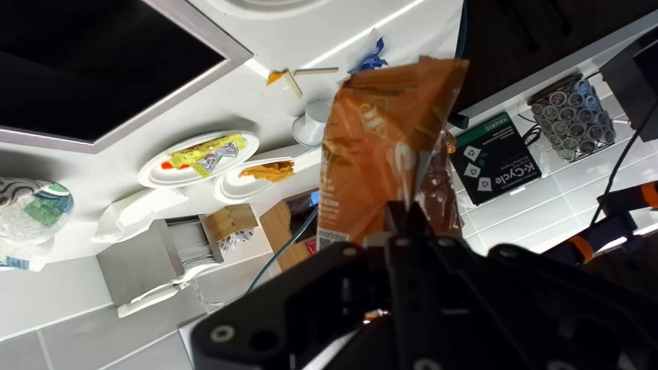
(1) Give the 3D distance separating the spot at (509,65) and the spot at (541,144). In millimeters, please. Number only.
Solution: 453
(2) Let me know whether the spot at (56,352) is farther from the camera than 300 mm.
Solution: yes
(3) How far is the spot at (61,231) from me, looking through this camera? In millimeters, please. Number only.
Solution: 536
(4) Distance from the spot at (61,231) to the spot at (22,301)? In millimeters, please. Number only.
Solution: 162
(5) Could you work out the distance between the spot at (333,61) and the spot at (56,352)? In millimeters, please. Number only.
Solution: 635
(6) what is distance of the spot at (22,301) to the camera
In millimeters, please. Number only.
Solution: 590
